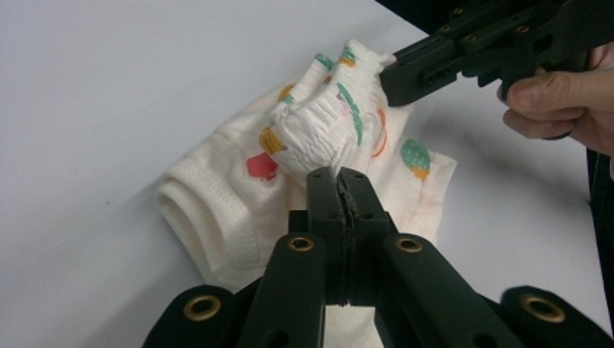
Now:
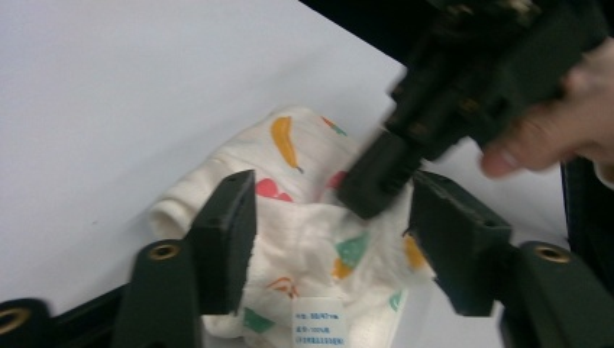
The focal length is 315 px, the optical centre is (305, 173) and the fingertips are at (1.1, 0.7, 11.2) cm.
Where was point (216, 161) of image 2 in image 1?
[220, 136]
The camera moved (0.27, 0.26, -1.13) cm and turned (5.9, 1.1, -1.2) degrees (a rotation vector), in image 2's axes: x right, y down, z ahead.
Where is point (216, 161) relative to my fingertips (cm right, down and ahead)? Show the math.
In image 1: (220, 136)
Lens distortion: small
Without the rotation = (220, 136) rotated by (-5.9, -1.1, 1.2) degrees = (215, 167)
Disparity in y = 167 - 161 = 6 px, too small to triangulate
Depth ~ 14.6 cm
Right of the camera = (x - centre x) * depth / focal length = (216 - 305) * 14.6 / 315 = -4.1 cm
Down from the camera = (y - centre y) * depth / focal length = (161 - 173) * 14.6 / 315 = -0.6 cm
From the fingertips = (right, down, depth) - fingertips = (-4.1, -0.6, 14.6) - (1.1, 0.7, 11.2) = (-5.2, -1.3, 3.4) cm
Is that point where the fingertips would close? no
